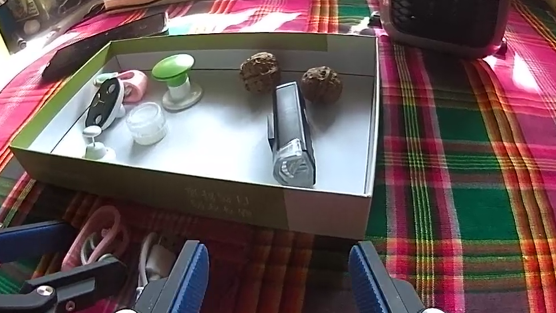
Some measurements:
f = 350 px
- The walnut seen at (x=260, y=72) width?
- Side to side, the width of the walnut seen at (x=260, y=72) is about 2.8 cm.
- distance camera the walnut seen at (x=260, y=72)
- The camera sees the walnut seen at (x=260, y=72) at a depth of 24.0 cm.
